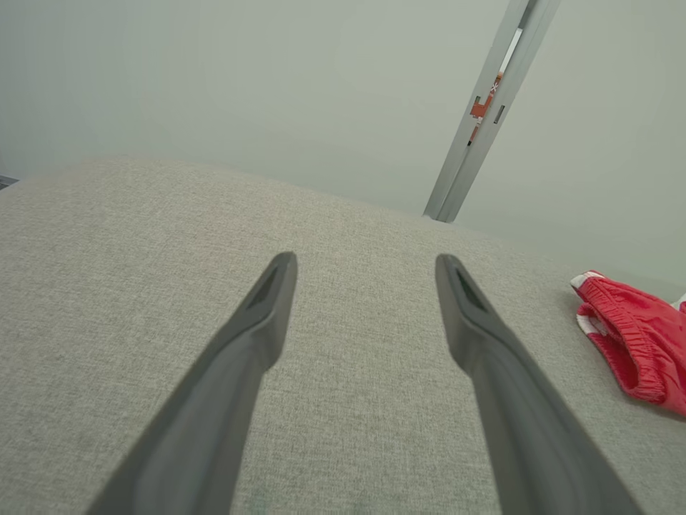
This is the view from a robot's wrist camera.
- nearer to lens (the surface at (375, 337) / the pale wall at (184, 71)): The surface at (375, 337).
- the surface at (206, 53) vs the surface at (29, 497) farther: The surface at (206, 53).
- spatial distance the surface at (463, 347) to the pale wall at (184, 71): 29.5 in.
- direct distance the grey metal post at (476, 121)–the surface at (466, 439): 24.3 in.
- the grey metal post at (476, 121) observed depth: 25.9 in.
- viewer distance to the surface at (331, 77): 24.9 in.
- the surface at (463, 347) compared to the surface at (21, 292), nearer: The surface at (463, 347).
